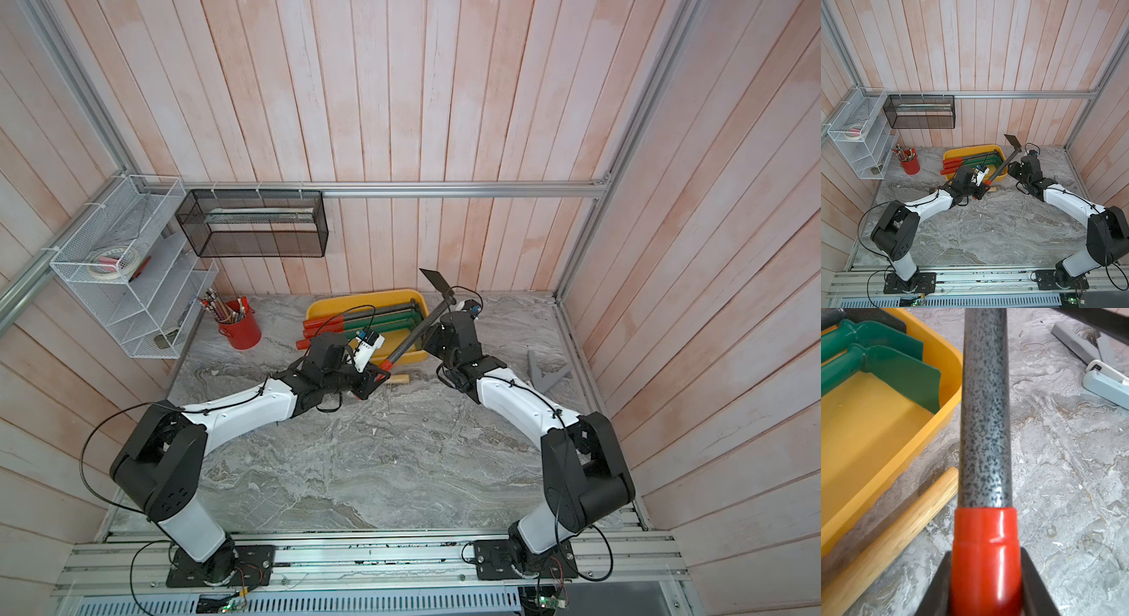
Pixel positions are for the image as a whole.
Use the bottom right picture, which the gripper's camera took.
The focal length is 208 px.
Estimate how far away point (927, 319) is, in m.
0.349
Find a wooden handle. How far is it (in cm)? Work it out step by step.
Location: (900, 536)
Opposite edges: (873, 542), (893, 561)
Apparent size = sqrt((893 - 873)^2 + (561 - 542)^2) = 28 px
True size: about 2.3 cm
Distance = focal length * true size / apparent size = 208 * 2.3 / 28 = 17.1 cm
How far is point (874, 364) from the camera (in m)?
0.256
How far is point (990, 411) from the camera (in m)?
0.082
